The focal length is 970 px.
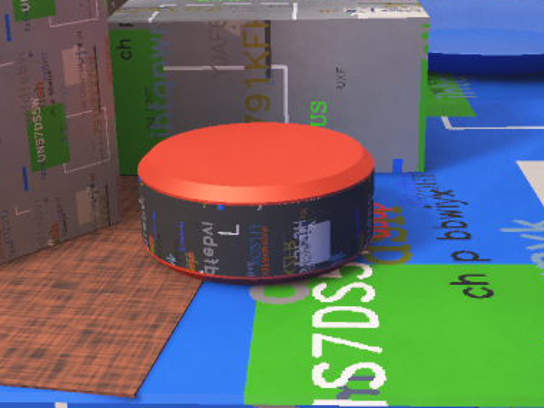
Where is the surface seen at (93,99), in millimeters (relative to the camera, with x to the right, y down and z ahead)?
(-66, -39, 358)

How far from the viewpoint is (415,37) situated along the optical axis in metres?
0.409

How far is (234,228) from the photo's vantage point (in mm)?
314

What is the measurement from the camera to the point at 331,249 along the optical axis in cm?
32.5

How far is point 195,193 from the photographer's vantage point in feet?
1.035

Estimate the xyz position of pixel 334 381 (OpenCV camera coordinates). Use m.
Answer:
(0.017, 0.049, 0.268)

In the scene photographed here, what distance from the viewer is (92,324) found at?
301mm

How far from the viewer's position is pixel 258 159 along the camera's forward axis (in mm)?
339

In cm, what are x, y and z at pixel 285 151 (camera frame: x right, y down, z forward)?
(0.5, -1.9, 34.8)

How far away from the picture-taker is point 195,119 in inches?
16.72

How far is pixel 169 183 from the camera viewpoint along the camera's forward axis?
323mm

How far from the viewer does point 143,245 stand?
0.359 metres
